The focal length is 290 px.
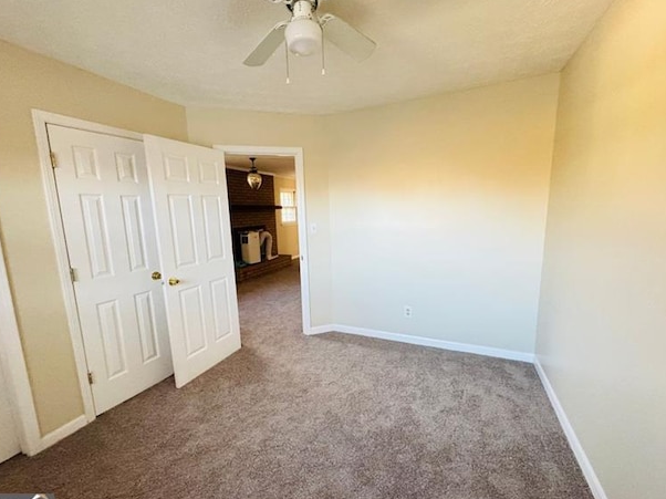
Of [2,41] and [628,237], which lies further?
[2,41]

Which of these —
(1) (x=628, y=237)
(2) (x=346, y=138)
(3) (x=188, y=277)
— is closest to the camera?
(1) (x=628, y=237)

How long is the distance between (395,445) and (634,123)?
1.98m

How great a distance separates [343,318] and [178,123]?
99.1 inches

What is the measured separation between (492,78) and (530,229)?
1237 mm

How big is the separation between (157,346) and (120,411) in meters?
0.49

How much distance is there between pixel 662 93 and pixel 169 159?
2704 mm

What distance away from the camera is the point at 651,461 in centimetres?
104

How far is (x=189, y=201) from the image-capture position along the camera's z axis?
2.38 m

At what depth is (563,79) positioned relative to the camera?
7.08 ft

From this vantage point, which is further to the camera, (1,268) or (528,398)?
(528,398)

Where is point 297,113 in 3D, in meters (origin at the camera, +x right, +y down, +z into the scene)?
(-0.36, -1.36, 2.93)

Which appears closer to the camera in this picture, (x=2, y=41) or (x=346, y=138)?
(x=2, y=41)

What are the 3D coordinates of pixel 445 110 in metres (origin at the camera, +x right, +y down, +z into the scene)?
(0.98, -1.22, 2.60)

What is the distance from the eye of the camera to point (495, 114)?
2437 millimetres

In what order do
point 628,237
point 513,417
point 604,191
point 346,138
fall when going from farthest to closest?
1. point 346,138
2. point 513,417
3. point 604,191
4. point 628,237

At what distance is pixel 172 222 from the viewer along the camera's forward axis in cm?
224

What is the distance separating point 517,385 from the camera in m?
2.26

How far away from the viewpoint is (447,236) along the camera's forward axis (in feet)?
8.93

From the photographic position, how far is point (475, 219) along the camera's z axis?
2.60m

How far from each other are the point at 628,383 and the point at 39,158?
124 inches

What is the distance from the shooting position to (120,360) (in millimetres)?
2126

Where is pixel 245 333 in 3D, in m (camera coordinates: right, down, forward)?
(-1.03, 0.99, 3.37)
